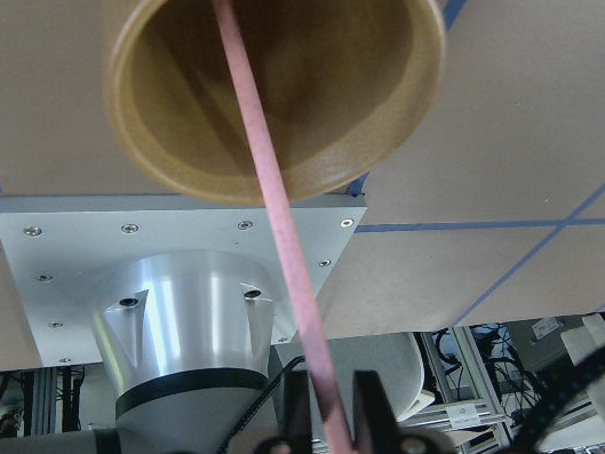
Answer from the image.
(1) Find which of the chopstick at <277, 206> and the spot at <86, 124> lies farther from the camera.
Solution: the spot at <86, 124>
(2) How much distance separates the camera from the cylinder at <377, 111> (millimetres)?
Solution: 149 mm
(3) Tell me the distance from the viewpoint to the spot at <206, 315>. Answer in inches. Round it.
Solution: 15 in
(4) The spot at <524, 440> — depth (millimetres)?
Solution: 155 mm
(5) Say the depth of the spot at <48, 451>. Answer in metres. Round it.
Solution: 0.33 m
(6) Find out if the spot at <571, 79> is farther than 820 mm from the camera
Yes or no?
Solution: no
